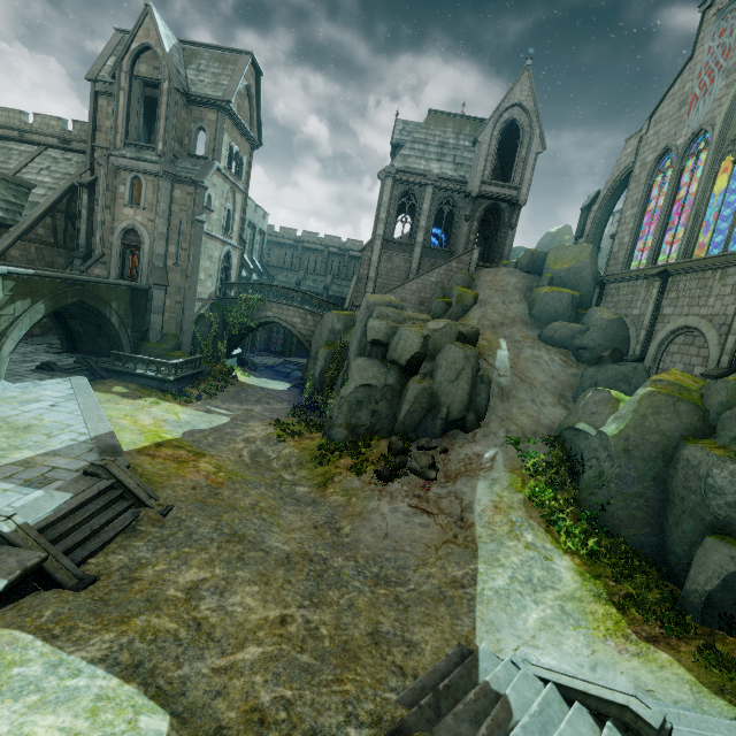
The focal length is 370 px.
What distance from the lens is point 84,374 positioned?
20.6m

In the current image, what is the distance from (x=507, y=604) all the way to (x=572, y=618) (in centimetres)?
154

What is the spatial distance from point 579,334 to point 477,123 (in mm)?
21855

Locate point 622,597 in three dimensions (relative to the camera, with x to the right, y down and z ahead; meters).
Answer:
(6.73, 6.06, 9.73)

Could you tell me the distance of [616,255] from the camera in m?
23.3

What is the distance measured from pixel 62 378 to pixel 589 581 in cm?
2326

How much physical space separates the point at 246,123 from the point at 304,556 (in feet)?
104

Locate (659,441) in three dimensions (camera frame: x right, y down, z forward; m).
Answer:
(9.32, 2.33, 11.77)

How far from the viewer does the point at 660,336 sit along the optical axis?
58.7ft

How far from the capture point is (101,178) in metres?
24.0

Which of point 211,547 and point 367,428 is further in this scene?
point 367,428

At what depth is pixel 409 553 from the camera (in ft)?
37.3

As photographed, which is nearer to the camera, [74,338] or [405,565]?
[405,565]

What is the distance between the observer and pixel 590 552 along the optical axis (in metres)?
11.2

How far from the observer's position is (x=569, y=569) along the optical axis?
10602 mm

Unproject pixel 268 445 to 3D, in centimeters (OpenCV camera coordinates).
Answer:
(-489, 382, 1809)

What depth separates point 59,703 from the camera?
5.27m

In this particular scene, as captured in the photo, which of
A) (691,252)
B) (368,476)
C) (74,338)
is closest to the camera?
(368,476)

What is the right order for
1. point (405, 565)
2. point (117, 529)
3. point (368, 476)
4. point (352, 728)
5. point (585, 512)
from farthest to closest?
point (368, 476) → point (585, 512) → point (405, 565) → point (117, 529) → point (352, 728)

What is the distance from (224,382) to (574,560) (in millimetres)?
22426

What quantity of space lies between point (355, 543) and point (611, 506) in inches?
330

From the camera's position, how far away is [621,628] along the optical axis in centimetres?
897
